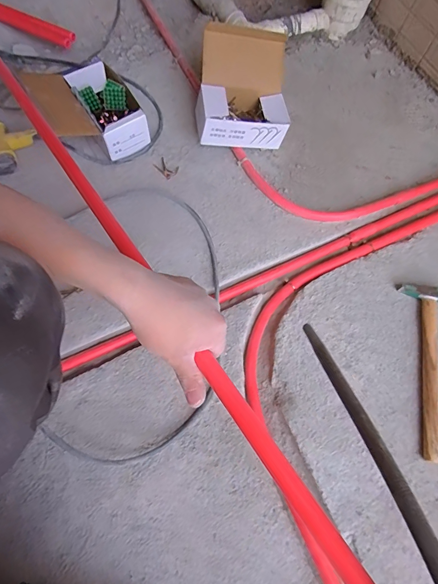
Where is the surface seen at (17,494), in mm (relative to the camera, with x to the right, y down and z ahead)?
(-301, 301, 534)

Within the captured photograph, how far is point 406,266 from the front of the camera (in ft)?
2.33

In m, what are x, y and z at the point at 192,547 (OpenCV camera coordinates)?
(-0.039, 0.371, 0.522)

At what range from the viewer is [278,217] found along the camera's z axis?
73.4 centimetres

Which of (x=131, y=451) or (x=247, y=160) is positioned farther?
(x=247, y=160)

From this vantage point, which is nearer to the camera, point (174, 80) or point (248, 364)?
point (248, 364)

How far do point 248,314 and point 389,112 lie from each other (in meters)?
0.63

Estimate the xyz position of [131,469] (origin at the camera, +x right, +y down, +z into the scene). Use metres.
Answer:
(-0.134, 0.275, 0.553)

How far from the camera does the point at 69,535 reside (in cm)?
51.8

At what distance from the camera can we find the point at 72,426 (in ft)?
1.88

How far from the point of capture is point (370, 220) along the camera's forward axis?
74.8 centimetres

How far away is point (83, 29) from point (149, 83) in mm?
246

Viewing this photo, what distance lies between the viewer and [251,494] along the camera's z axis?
1.808ft

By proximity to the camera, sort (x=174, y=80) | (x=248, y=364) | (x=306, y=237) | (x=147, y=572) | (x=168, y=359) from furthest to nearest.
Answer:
(x=174, y=80), (x=306, y=237), (x=248, y=364), (x=147, y=572), (x=168, y=359)

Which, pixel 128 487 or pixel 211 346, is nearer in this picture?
pixel 211 346

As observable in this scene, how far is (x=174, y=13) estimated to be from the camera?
3.093 feet

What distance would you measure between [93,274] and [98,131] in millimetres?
517

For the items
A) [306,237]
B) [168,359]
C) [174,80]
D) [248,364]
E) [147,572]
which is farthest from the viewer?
[174,80]

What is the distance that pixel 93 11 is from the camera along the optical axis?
92.1cm

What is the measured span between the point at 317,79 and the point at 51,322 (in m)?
0.93

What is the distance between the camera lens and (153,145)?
782mm

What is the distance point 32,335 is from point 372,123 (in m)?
0.91

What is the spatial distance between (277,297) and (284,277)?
0.159 feet
